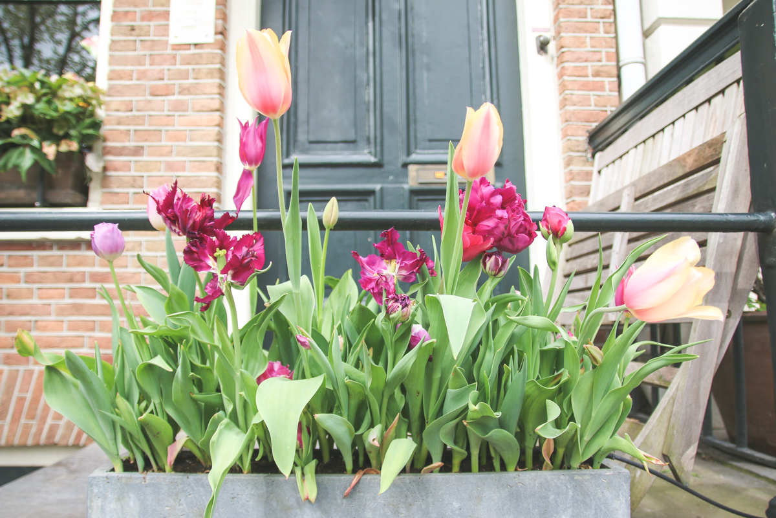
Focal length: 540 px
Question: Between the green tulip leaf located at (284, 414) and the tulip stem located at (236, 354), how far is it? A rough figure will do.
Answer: approx 11 cm

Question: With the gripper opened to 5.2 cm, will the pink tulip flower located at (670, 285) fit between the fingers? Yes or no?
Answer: No.

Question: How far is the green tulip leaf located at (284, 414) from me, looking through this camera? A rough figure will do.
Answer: Somewhere near 52 cm.

